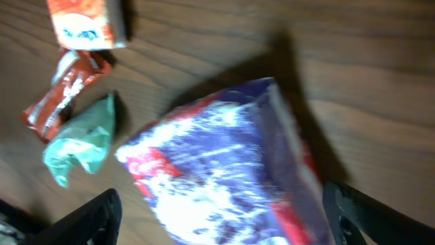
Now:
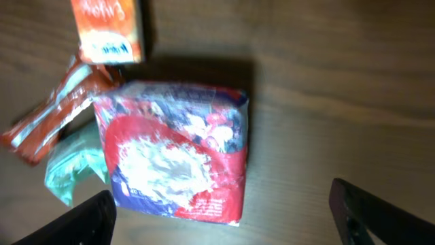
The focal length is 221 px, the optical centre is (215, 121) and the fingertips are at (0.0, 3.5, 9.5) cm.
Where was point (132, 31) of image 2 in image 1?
[100, 13]
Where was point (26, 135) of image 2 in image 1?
[36, 115]
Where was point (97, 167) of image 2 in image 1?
[80, 155]
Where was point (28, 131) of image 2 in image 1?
[36, 110]
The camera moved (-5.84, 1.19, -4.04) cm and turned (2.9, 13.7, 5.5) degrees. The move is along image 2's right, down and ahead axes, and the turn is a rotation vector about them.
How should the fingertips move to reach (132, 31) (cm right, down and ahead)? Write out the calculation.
Same point in image 1: (100, 13)
Lens distortion: small
Without the rotation = (100, 13) rotated by (-2.9, -13.7, -5.5) degrees = (14, 24)
Parallax in x = 14 − 132 = -118 px
Pixels from centre = 14 − 215 = -201 px
Depth = (focal length × move right − pixels from centre × move ahead) / parallax = (221 × (-5.84) − (-201) × (-4.04)) / (-118) = (-1290.64 − 812.04) / (-118) = -2102.68 / (-118) = 17.8 cm
Right of the camera = (x − centre x) × depth / focal length = (132 − 215) × 17.8 / 221 = -6.7 cm
Down from the camera = (y − centre y) × depth / focal length = (31 − 121) × 17.8 / 221 = -7.2 cm
Offset = (right, down, depth) − fingertips = (-6.7, -7.2, 17.8) − (0.0, 3.5, 9.5) = (-6.7, -10.7, 8.3) cm
Between the fingers? no
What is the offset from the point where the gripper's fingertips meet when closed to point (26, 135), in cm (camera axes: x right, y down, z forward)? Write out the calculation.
Same point in image 1: (36, 115)
Lens distortion: small
Without the rotation = (36, 115) rotated by (-2.9, -13.7, -5.5) degrees = (-75, 151)
Parallax in x = -75 − 26 = -101 px
Pixels from centre = -75 − 215 = -290 px
Depth = (focal length × move right − pixels from centre × move ahead) / parallax = (221 × (-5.84) − (-290) × (-4.04)) / (-101) = (-1290.64 − 1171.6) / (-101) = -2462.24 / (-101) = 24.4 cm
Right of the camera ≈ -21.1 cm
Down from the camera ≈ 1.6 cm
Offset = (right, down, depth) − fingertips = (-21.1, 1.6, 24.4) − (0.0, 3.5, 9.5) = (-21.1, -1.9, 14.9) cm
Between the fingers? no
